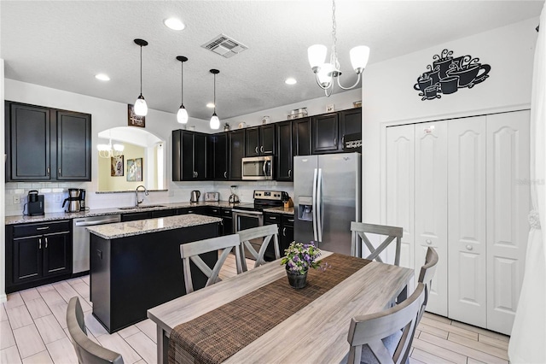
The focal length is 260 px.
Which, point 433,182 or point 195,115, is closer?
point 433,182

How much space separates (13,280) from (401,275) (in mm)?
4407

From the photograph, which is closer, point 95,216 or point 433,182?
point 433,182

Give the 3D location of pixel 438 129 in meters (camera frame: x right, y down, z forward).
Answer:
(1.71, -0.54, 2.74)

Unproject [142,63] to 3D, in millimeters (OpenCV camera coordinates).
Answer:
(-1555, -1403, 3137)

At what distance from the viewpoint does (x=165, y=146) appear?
17.8ft

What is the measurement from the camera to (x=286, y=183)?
5090 mm

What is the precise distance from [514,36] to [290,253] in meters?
2.78

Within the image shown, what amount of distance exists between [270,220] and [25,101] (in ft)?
13.1

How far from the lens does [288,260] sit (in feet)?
5.16

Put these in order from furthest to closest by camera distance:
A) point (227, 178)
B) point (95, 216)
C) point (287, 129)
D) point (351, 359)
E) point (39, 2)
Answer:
point (227, 178) → point (287, 129) → point (95, 216) → point (39, 2) → point (351, 359)

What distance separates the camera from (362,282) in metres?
1.67

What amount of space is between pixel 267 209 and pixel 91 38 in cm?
317

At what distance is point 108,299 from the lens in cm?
242

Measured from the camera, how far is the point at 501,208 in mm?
2436

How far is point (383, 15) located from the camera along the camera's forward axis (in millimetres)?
2234

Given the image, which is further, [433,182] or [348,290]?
[433,182]

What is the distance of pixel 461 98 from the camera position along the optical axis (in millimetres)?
2598

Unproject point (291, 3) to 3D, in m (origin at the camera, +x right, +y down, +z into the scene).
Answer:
(0.14, -1.40, 2.08)

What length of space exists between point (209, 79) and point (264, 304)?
317 centimetres

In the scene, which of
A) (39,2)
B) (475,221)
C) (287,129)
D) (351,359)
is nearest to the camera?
(351,359)

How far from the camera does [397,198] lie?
119 inches

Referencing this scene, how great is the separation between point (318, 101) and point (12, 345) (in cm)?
477
